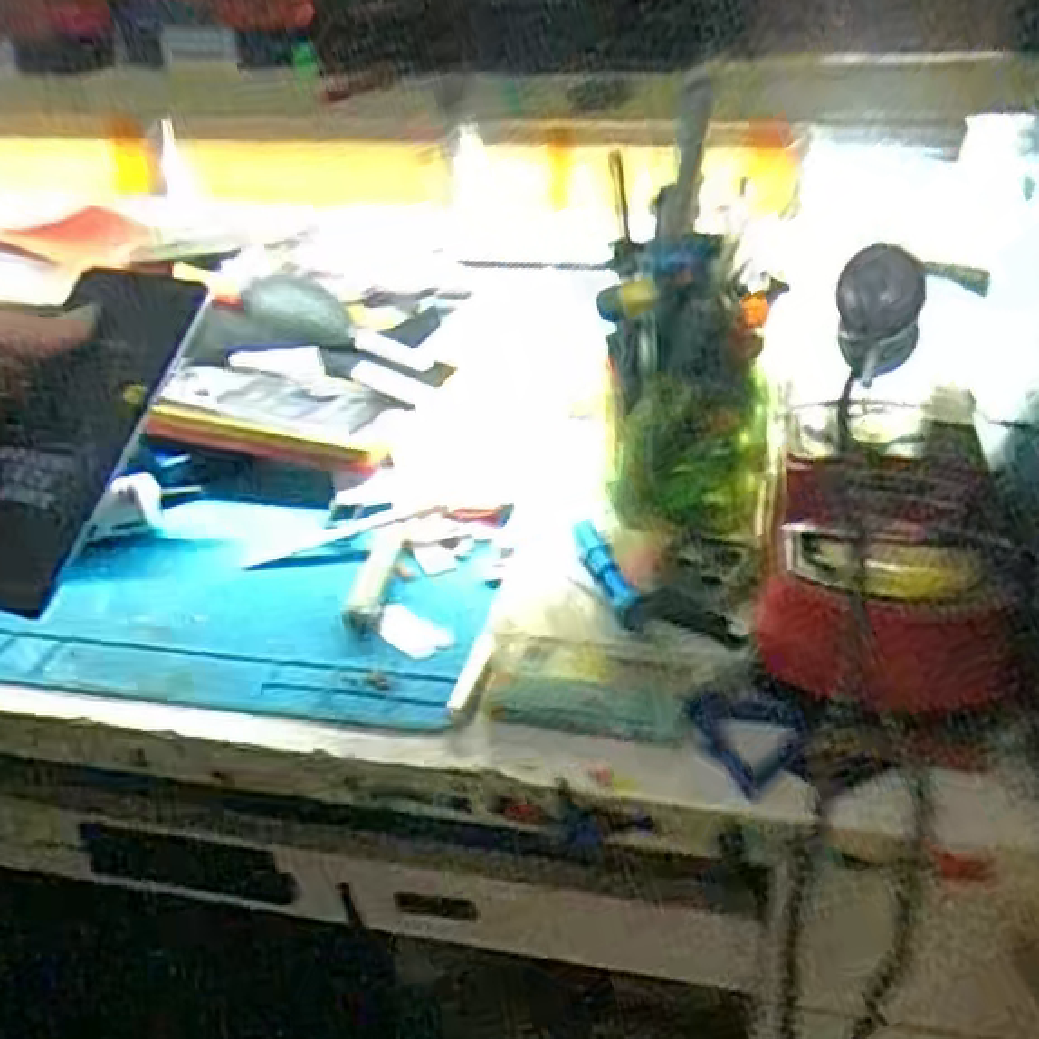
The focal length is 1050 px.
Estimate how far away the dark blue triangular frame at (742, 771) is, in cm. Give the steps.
Edge pixels: (688, 719), (805, 720)
Actual span ~ 4.5 cm
Span in pixels = sqrt((805 - 688)**2 + (720 - 719)**2) = 117 px
Distance from the camera = focal length * actual span / span in pixels = 1050 * 4.5 / 117 = 40.4 cm
